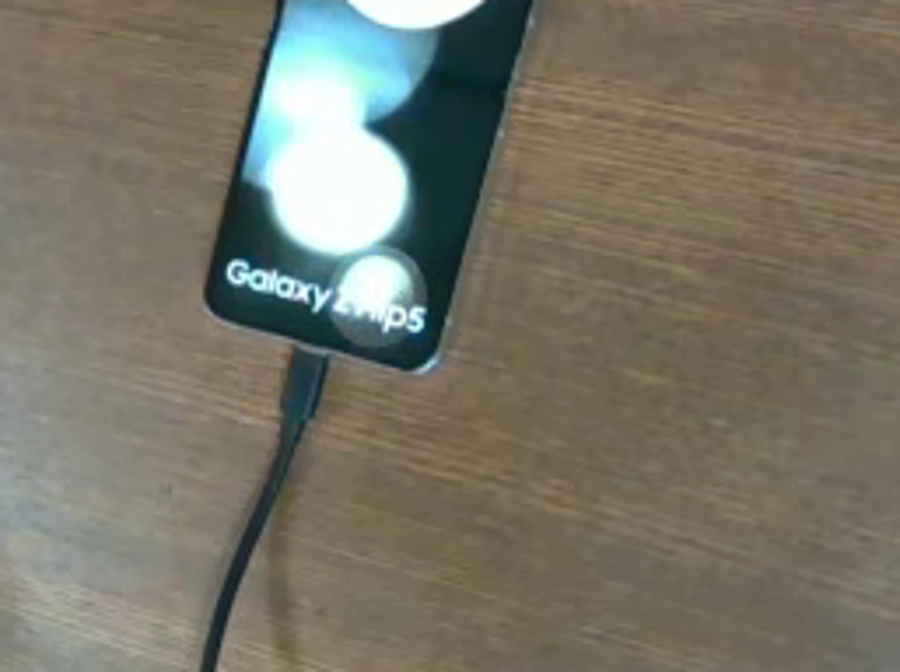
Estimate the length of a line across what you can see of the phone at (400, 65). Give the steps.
Physical size ~ 6.7 cm
Edges: (275, 31), (505, 94)
Size in pixels = sqrt((505 - 275)**2 + (94 - 31)**2) = 238 px
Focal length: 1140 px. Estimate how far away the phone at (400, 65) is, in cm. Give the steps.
Distance = focal length * physical size / size in pixels = 1140 * 6.7 / 238 = 32.1 cm
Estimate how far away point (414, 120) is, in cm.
30.6
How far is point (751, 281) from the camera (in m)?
0.29
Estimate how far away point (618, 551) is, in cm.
30.0
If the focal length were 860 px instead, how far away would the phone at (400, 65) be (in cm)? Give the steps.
Distance = focal length * physical size / size in pixels = 860 * 6.7 / 238 = 24.2 cm
